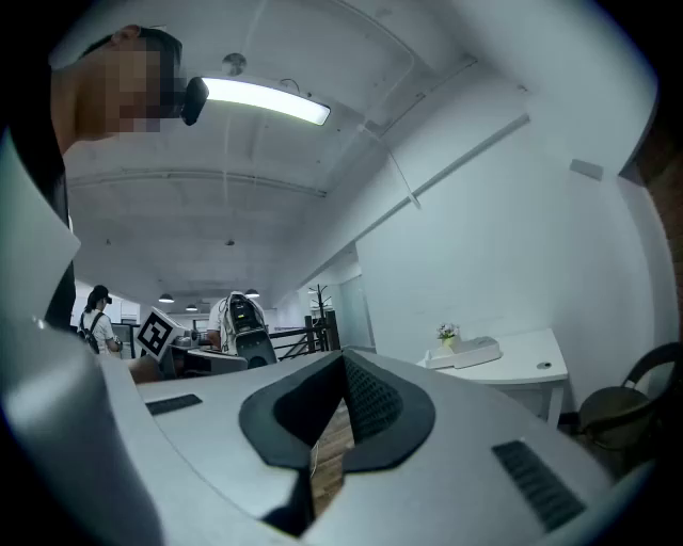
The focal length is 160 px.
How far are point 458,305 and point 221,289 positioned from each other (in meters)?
7.048

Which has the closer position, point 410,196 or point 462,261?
point 462,261

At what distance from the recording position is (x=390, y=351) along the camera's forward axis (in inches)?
67.61

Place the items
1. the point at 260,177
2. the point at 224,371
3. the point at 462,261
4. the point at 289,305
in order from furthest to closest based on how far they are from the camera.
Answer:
the point at 289,305 → the point at 260,177 → the point at 462,261 → the point at 224,371

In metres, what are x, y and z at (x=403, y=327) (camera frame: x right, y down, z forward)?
(0.632, 0.592, 1.584)

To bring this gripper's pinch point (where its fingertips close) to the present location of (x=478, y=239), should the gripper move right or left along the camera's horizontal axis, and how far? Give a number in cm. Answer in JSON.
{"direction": "right", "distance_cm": 103.3}

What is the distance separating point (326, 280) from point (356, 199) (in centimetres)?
363.4

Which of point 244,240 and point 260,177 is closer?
point 260,177

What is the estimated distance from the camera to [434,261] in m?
1.324

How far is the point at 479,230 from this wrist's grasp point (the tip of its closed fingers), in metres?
1.413

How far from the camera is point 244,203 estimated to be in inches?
113.59

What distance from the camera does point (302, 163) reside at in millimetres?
2283

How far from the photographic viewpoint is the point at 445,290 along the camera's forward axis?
1.232 m

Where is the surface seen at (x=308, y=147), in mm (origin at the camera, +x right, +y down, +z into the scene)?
(-520, -1858, 2027)

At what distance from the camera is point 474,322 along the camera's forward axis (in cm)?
100.9

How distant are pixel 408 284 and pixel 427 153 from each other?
1338 mm

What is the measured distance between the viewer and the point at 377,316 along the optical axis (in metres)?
1.922

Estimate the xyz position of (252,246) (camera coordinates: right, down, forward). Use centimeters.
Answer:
(-277.6, -75.7, 447.8)

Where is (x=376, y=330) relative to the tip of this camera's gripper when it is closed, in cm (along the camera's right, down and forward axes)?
(41.3, 67.9, 182.1)

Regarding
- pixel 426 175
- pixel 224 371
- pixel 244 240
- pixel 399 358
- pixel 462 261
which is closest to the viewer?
pixel 224 371

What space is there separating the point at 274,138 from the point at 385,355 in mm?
3218

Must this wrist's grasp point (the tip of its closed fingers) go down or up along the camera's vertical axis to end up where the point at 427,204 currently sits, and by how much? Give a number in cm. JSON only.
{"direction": "up", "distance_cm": 70.0}

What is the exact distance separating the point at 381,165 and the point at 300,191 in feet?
5.206

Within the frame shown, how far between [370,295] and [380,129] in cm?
218.2

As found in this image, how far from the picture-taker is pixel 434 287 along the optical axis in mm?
1320

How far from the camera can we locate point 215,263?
463.8 cm

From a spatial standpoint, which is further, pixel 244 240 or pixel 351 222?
pixel 244 240
